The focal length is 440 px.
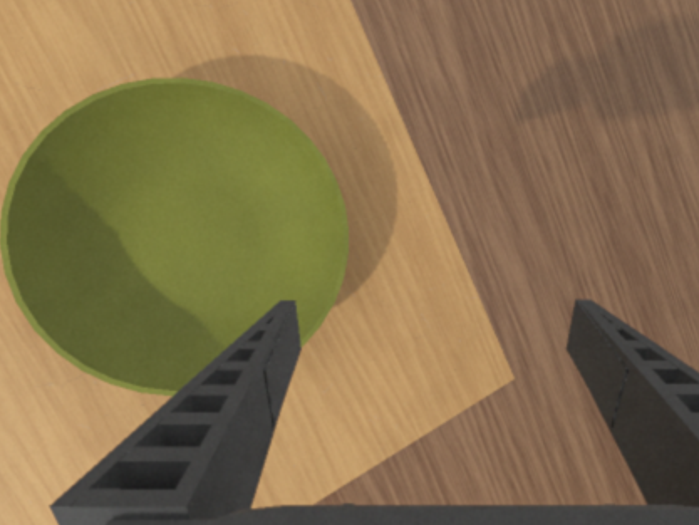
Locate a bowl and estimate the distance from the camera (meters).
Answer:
(170, 228), 0.289 meters

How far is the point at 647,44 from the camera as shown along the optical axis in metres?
0.366

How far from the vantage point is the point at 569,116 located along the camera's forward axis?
350 mm

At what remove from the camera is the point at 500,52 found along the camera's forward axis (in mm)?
339

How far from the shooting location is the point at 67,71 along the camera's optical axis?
0.284 m

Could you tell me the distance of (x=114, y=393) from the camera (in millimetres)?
286

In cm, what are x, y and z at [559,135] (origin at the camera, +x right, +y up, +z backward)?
(17.4, 10.5, -34.8)

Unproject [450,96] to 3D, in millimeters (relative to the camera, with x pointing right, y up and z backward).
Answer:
(78, 127, -330)

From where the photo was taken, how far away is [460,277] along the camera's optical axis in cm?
32.9

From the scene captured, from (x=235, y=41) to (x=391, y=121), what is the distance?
0.116 m

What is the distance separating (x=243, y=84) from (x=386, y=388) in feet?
0.757

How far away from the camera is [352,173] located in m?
0.315

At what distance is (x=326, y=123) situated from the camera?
1.024 ft
